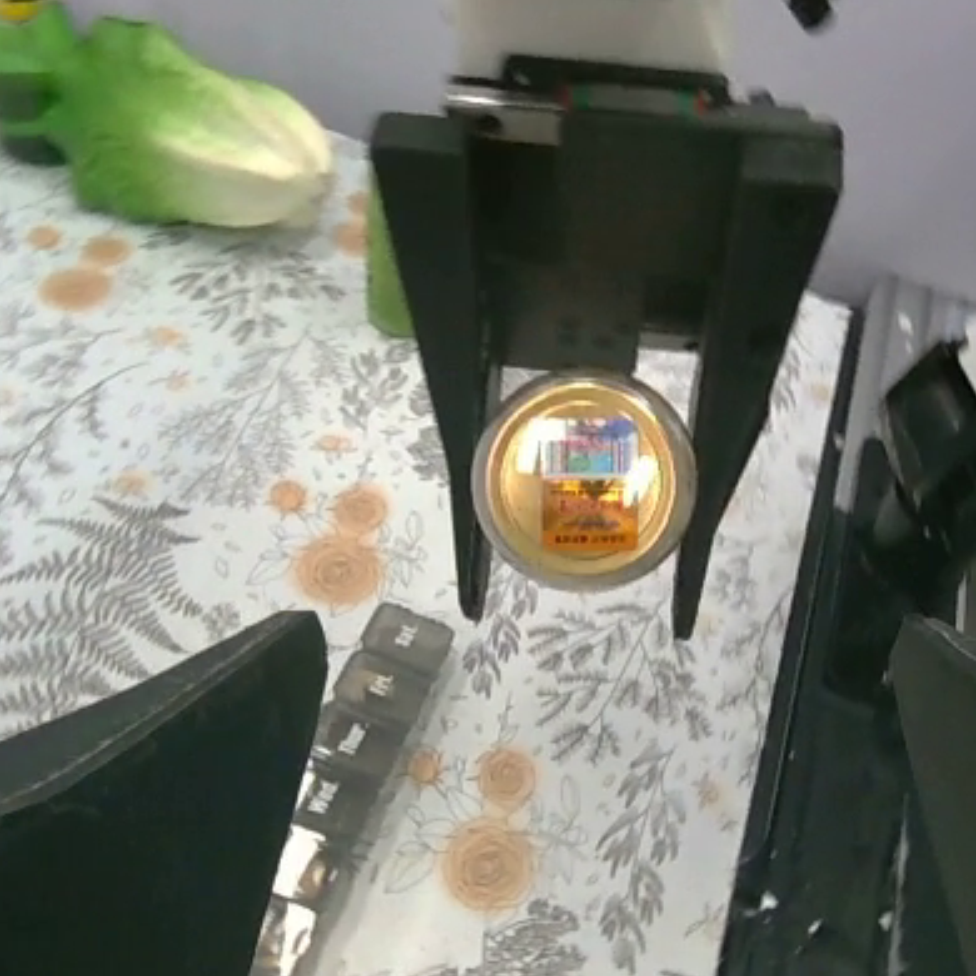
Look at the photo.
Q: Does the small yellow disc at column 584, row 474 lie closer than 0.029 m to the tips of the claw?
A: no
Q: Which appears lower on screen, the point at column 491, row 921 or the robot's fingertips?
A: the point at column 491, row 921
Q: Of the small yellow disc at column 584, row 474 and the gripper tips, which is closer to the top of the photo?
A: the small yellow disc at column 584, row 474
